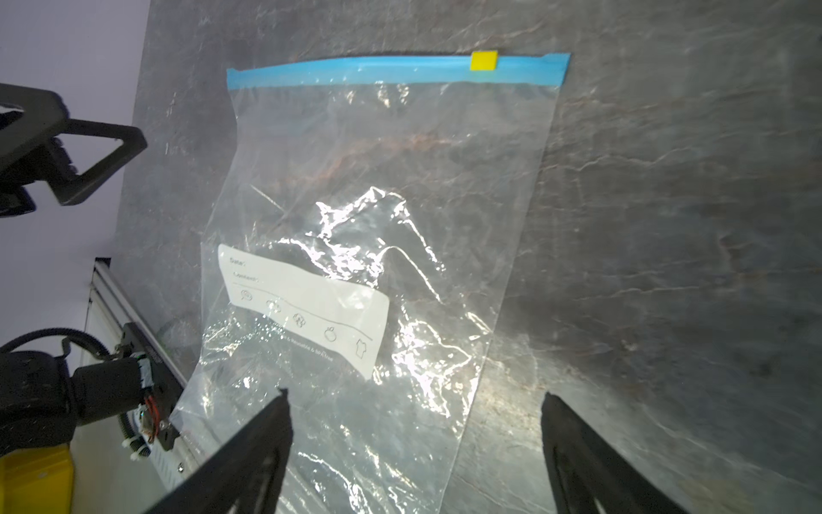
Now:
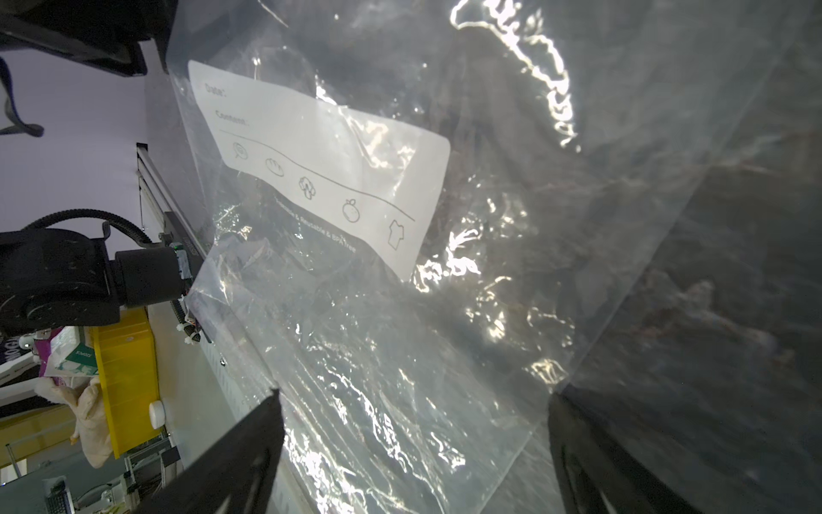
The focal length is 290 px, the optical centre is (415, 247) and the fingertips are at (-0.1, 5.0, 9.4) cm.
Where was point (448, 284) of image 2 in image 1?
[394, 378]
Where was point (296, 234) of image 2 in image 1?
[285, 351]
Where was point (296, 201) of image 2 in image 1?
[289, 328]
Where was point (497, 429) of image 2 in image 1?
[433, 474]
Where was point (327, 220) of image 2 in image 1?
[313, 340]
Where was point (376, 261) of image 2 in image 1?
[347, 367]
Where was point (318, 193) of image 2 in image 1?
[307, 323]
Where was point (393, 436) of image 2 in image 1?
[364, 502]
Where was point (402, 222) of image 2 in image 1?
[364, 341]
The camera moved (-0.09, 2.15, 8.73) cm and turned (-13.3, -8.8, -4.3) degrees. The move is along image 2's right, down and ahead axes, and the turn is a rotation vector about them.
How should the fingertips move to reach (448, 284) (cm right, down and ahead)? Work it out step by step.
Same point in image 1: (394, 378)
Lens distortion: small, but non-square pixels can throw off triangulation
Depth ≈ 11.8 cm
Right of the camera = (x − centre x) × depth ÷ focal length = (448 − 415) × 11.8 ÷ 290 = 1.3 cm
Down from the camera = (y − centre y) × depth ÷ focal length = (284 − 247) × 11.8 ÷ 290 = 1.5 cm
From the fingertips = (right, down, depth) − fingertips = (1.3, 1.5, 11.8) − (-0.1, 5.0, 9.4) = (1.4, -3.5, 2.4) cm
Between the fingers? no
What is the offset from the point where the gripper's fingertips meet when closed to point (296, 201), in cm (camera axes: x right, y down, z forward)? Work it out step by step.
Same point in image 1: (289, 328)
Lens distortion: small, but non-square pixels can throw off triangulation
Depth ≈ 17.0 cm
Right of the camera ≈ -7.0 cm
Down from the camera ≈ -2.5 cm
From the fingertips = (right, down, depth) − fingertips = (-7.0, -2.5, 17.0) − (-0.1, 5.0, 9.4) = (-6.9, -7.5, 7.6) cm
Between the fingers? no
